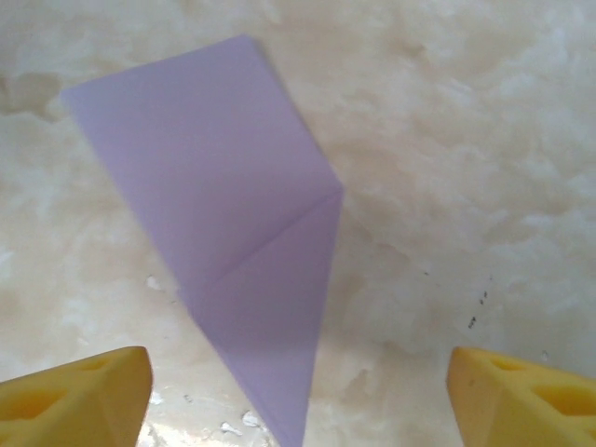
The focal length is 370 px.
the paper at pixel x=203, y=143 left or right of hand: left
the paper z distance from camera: 19.8 cm
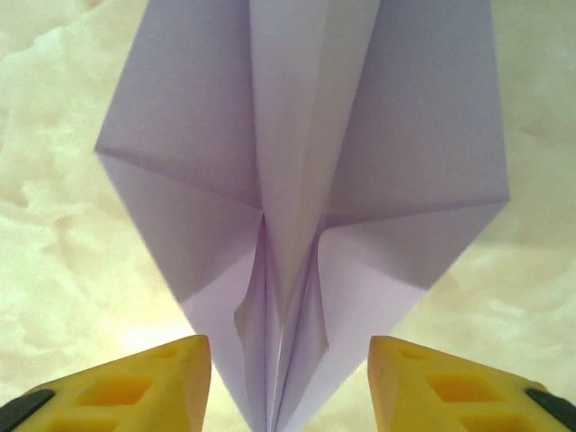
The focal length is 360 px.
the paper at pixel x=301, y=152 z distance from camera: 9.2 cm
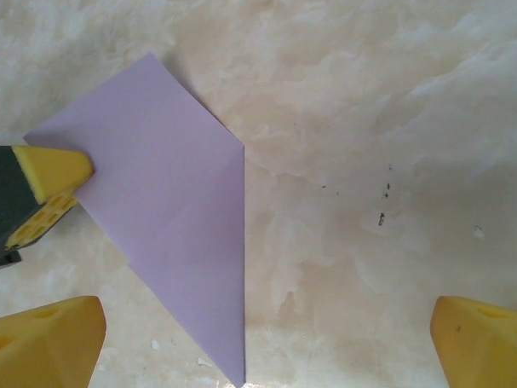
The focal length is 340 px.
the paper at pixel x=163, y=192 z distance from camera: 21.2 cm
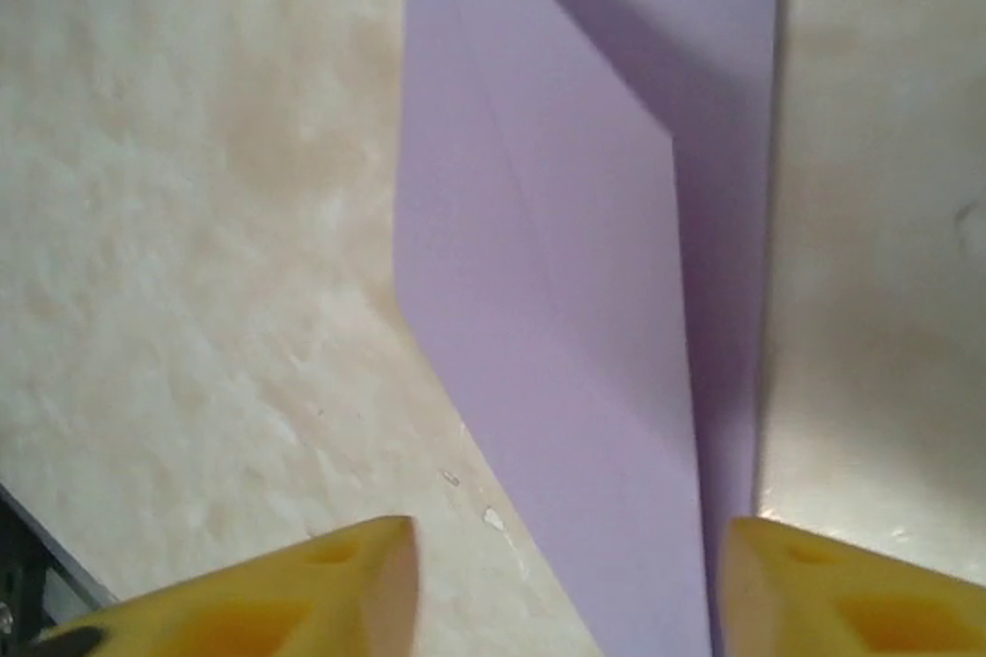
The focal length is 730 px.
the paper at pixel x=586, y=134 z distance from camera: 15.6 cm
